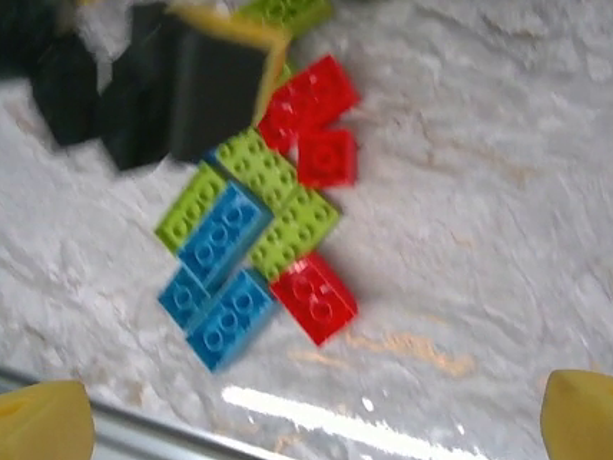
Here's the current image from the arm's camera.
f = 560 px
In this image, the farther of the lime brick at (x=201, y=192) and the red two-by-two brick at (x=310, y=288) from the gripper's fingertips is the lime brick.
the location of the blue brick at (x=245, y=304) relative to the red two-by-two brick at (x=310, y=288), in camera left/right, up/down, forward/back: 4 cm to the left, 1 cm down and 2 cm forward
